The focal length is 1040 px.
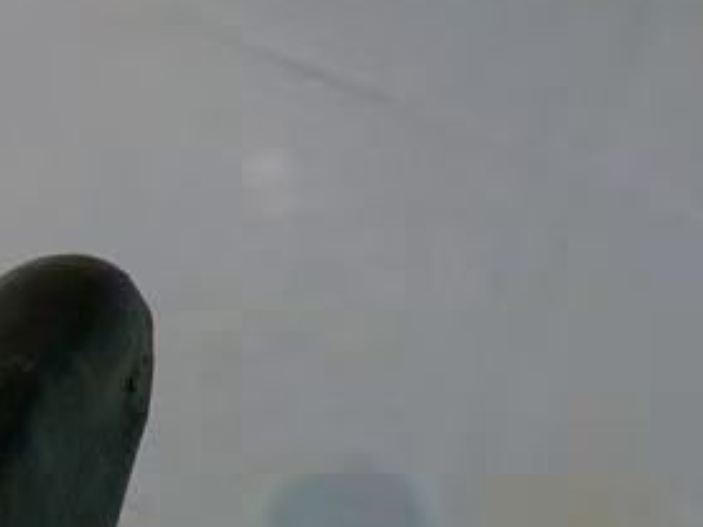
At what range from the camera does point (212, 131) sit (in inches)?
7.10

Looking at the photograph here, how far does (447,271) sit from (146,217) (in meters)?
0.048

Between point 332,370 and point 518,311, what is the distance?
3.0cm

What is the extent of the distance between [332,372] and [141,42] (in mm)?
86

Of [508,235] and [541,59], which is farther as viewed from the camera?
[541,59]

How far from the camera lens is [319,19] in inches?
8.21

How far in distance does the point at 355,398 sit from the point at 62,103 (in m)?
0.080

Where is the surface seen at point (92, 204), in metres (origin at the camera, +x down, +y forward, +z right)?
(-0.009, 0.164, -0.040)

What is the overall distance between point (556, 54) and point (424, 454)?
10.3 cm

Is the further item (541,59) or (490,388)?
(541,59)

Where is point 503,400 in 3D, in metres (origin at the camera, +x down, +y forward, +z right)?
(0.019, 0.143, 0.021)

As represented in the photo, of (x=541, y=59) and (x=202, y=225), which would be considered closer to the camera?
(x=202, y=225)

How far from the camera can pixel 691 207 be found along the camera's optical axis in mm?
176

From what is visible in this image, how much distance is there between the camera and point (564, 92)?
19.7 centimetres

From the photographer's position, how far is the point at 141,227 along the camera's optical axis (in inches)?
6.38

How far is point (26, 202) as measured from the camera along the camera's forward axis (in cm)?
16.3

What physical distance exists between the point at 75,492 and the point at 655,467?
0.271 feet

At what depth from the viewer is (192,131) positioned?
7.08 inches

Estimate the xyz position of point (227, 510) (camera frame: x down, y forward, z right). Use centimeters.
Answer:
(3.0, 12.8, -1.5)

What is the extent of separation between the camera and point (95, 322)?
0.089 metres

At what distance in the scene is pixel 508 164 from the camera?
18.0 centimetres
